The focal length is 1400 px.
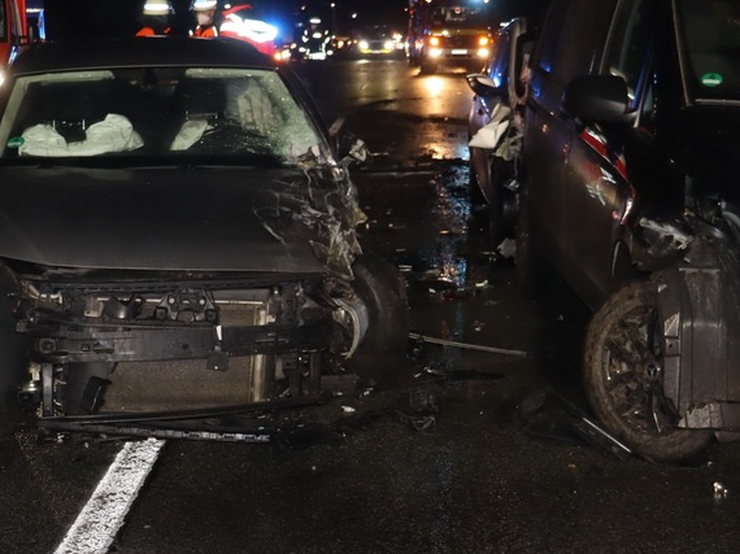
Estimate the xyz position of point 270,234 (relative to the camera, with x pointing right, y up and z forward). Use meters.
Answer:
(-0.40, 0.17, 5.68)

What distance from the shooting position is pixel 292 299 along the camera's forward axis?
5.48 meters

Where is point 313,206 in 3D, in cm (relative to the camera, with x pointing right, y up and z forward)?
(-24, 31, 613)

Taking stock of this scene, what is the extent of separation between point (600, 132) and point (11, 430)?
2.93 meters

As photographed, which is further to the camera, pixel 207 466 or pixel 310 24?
pixel 310 24

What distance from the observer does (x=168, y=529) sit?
4.95 m

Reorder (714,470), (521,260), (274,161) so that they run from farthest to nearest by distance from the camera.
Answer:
1. (521,260)
2. (274,161)
3. (714,470)

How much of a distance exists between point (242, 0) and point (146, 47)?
13.4 m

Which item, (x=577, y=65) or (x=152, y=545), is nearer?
(x=152, y=545)

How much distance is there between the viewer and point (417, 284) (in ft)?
30.5

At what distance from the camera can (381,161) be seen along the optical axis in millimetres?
17115

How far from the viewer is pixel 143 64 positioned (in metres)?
7.27

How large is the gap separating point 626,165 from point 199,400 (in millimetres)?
2025

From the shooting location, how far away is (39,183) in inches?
248

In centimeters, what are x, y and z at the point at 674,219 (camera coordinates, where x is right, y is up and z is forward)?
(115, 22, 522)

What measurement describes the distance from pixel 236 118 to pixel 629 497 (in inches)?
122

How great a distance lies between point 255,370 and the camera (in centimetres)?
552

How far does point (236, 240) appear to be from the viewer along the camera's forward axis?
220 inches

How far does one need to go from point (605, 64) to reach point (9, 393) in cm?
353

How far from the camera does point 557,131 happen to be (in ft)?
24.7

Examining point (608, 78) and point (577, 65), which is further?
point (577, 65)

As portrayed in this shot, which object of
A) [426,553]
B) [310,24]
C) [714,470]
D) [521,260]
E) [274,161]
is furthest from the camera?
[310,24]

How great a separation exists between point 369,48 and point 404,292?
58784 millimetres
